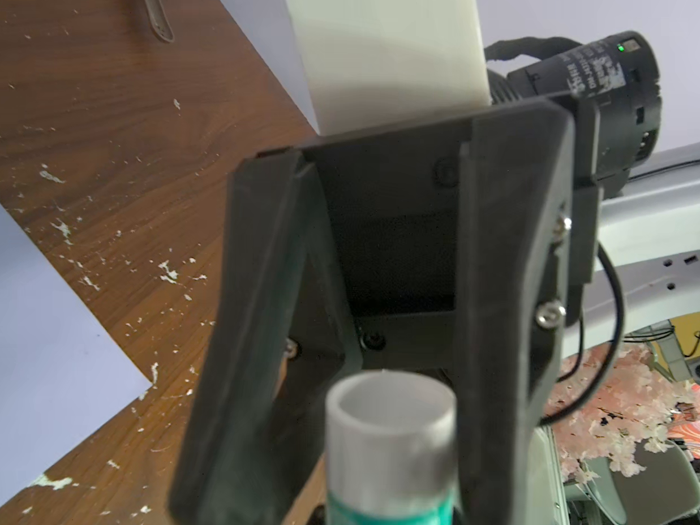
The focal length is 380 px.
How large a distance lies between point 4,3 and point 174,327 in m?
0.25

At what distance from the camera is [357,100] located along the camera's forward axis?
0.10m

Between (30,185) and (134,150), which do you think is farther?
(134,150)

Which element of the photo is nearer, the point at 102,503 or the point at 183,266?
the point at 102,503

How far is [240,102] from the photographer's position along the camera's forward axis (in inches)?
18.92

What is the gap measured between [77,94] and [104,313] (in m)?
0.17

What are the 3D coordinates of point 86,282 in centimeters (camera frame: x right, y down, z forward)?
(-16.8, 1.3, 26.1)

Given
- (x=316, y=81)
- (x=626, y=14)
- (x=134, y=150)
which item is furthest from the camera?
(x=626, y=14)

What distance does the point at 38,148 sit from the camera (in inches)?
10.98

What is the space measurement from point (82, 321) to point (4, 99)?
0.486 feet

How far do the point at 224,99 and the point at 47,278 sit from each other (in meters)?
0.28

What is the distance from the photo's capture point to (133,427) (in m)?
0.24

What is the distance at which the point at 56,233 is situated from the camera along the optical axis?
0.26 metres

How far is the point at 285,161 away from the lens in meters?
0.10

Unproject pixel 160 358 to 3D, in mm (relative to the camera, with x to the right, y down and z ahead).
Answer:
(-130, 63, 272)

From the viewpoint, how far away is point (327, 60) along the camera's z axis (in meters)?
0.10

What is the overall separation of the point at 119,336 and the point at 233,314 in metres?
0.23

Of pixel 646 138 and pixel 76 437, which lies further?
pixel 76 437

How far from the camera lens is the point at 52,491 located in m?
0.20

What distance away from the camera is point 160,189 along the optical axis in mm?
337

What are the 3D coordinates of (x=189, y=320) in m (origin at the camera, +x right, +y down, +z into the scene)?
(-0.121, 0.043, 0.302)

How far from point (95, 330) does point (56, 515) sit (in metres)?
0.10

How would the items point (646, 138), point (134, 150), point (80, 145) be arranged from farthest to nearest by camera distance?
point (134, 150) > point (80, 145) > point (646, 138)
